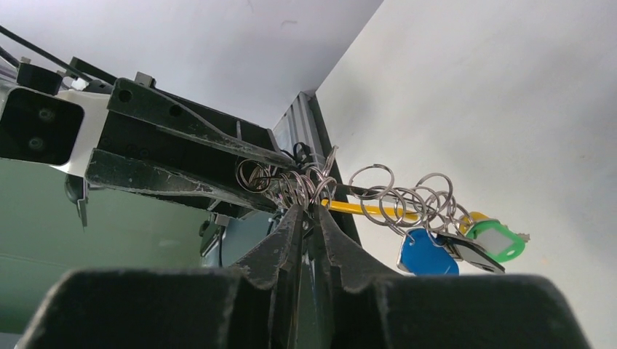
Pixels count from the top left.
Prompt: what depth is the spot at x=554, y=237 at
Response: Looks like 23.0 centimetres.

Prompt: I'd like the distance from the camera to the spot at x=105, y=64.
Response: Somewhere near 68.3 centimetres.

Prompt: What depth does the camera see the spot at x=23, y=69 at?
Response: That's 17.3 centimetres.

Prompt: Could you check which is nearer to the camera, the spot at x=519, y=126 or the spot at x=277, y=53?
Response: the spot at x=519, y=126

